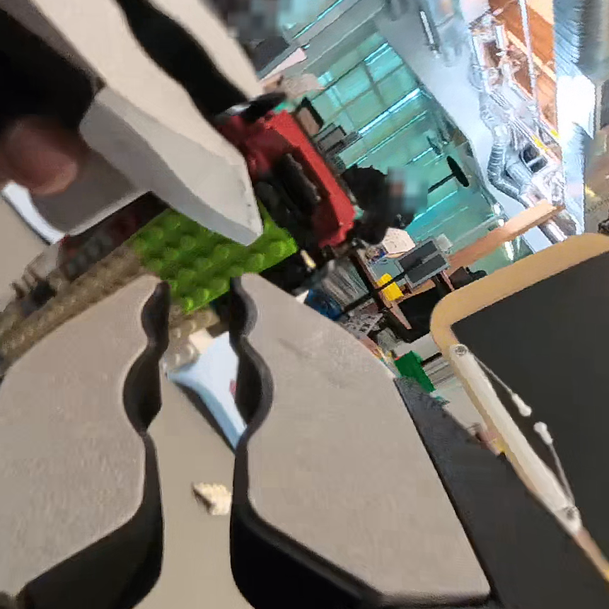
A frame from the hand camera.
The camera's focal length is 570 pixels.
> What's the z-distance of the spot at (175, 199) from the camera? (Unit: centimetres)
Approximately 14.6 centimetres
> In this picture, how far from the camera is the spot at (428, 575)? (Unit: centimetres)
Approximately 6.8 centimetres
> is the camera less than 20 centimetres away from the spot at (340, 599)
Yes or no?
Yes
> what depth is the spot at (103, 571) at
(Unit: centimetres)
Approximately 6.4 centimetres
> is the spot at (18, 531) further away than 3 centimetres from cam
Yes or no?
Yes
